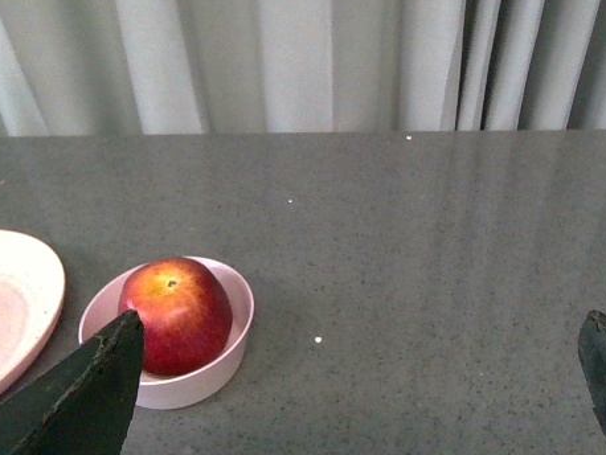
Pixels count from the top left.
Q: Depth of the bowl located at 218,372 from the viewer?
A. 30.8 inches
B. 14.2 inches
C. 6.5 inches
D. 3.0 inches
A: B
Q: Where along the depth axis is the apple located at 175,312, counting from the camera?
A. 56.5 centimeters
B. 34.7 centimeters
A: B
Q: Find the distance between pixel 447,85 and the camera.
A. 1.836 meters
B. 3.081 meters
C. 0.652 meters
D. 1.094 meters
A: C
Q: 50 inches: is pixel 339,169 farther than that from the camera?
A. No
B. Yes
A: A
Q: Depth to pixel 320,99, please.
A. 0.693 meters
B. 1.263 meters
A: A
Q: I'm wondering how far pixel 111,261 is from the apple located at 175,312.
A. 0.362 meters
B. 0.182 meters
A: B
